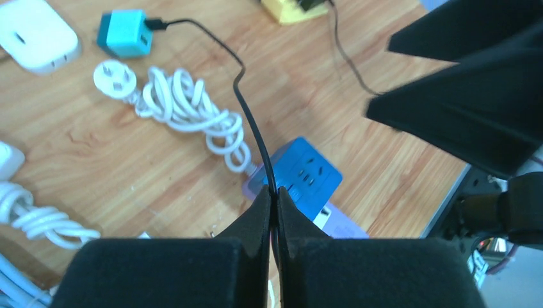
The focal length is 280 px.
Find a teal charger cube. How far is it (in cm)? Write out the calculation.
Pixel: (124, 35)
Edges: (98, 34), (152, 34)
Size in the image = 152 - 98 = 54 px
True size ≈ 5.2 cm
Depth = focal length · true size / size in the image = 280 · 5.2 / 54 = 27.0 cm
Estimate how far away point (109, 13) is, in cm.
28.1
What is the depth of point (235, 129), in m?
0.29
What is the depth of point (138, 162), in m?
0.29
